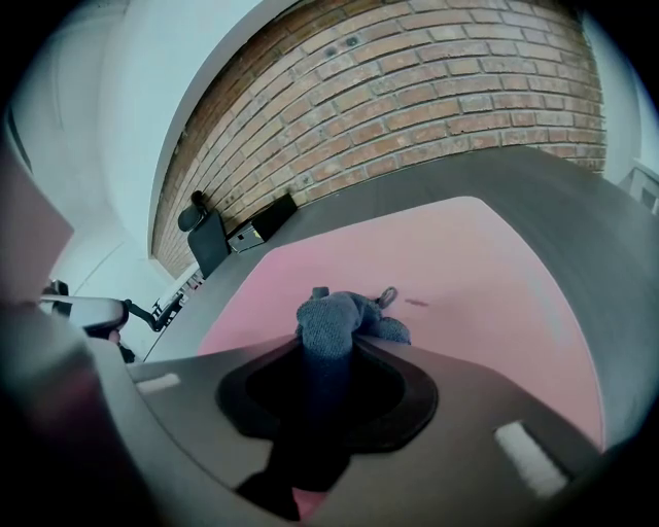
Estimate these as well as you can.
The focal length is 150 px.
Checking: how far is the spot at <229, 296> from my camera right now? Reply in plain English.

About 12 inches from the camera.

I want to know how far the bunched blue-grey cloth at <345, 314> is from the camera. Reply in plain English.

About 4 inches.

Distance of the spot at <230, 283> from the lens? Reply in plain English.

About 14 inches from the camera.

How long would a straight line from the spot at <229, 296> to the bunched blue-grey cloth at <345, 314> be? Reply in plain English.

About 12 inches apart.

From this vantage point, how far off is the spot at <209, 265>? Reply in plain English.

I'd say 34 inches.

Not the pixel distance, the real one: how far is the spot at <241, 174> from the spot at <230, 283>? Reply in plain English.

Somewhere around 21 inches.

